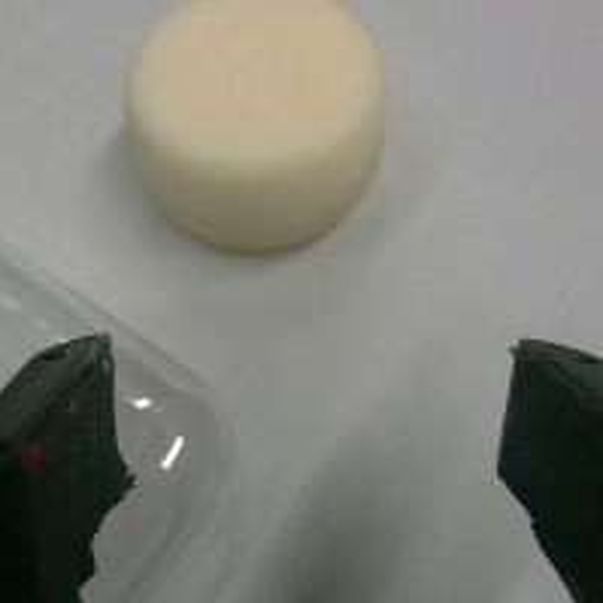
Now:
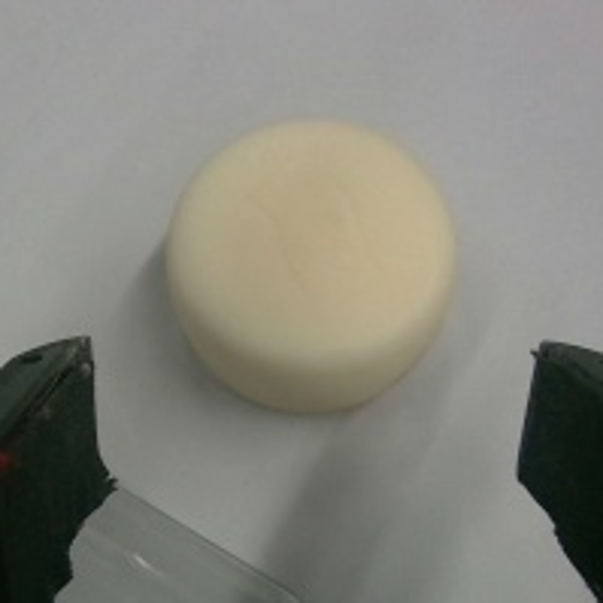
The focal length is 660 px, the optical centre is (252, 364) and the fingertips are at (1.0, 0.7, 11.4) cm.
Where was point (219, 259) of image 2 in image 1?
[173, 93]
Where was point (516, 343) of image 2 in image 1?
[450, 210]
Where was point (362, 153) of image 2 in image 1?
[307, 6]
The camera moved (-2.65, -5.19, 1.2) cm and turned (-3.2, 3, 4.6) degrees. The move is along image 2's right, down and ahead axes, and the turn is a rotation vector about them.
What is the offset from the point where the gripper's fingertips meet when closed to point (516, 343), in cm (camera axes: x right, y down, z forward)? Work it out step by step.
In image 1: (450, 210)
Lens distortion: small
Without the rotation = (450, 210) rotated by (3.2, -3, -4.6) degrees = (401, 159)
Parallax in y = 159 − 343 = -184 px
Pixels from centre = 159 − 364 = -205 px
Depth = (focal length × move down − pixels from centre × move ahead) / parallax = (660 × (-5.19) − (-205) × 1.2) / (-184) = (-3425.4 − (-246)) / (-184) = -3179.4 / (-184) = 17.3 cm
Right of the camera = (x − centre x) × depth / focal length = (516 − 252) × 17.3 / 660 = 6.9 cm
Down from the camera = (y − centre y) × depth / focal length = (343 − 364) × 17.3 / 660 = -0.6 cm
From the fingertips = (right, down, depth) − fingertips = (6.9, -0.6, 17.3) − (1.0, 0.7, 11.4) = (5.9, -1.3, 5.9) cm
Between the fingers? no
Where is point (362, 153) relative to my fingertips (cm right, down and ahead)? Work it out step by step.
In image 1: (307, 6)
Lens distortion: small
Without the rotation = (307, 6) rotated by (3.2, -3, -4.6) degrees = (242, -44)
Parallax in y = -44 − 153 = -197 px
Pixels from centre = -44 − 364 = -408 px
Depth = (focal length × move down − pixels from centre × move ahead) / parallax = (660 × (-5.19) − (-408) × 1.2) / (-197) = (-3425.4 − (-489.6)) / (-197) = -2935.8 / (-197) = 14.9 cm
Right of the camera = (x − centre x) × depth / focal length = (362 − 252) × 14.9 / 660 = 2.5 cm
Down from the camera = (y − centre y) × depth / focal length = (153 − 364) × 14.9 / 660 = -4.8 cm
From the fingertips = (right, down, depth) − fingertips = (2.5, -4.8, 14.9) − (1.0, 0.7, 11.4) = (1.5, -5.5, 3.5) cm
Between the fingers? no
